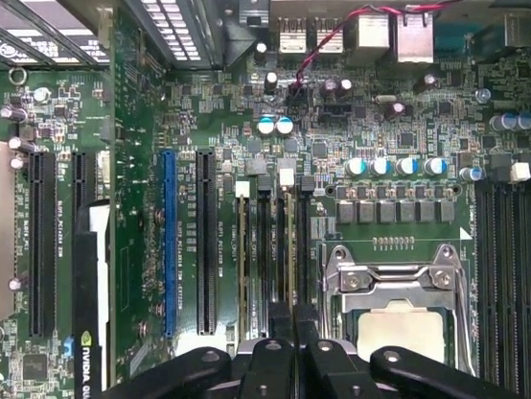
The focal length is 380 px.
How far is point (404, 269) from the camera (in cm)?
19.1
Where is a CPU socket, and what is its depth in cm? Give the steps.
Location: (398, 317)
Edges: (322, 310), (468, 308)
Size in pixels = sqrt((468 - 322)^2 + (310 - 308)^2) = 146 px
Physical size: about 7.4 cm
Depth = focal length * physical size / size in pixels = 380 * 7.4 / 146 = 19.3 cm
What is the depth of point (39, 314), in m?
0.181
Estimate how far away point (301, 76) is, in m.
0.195
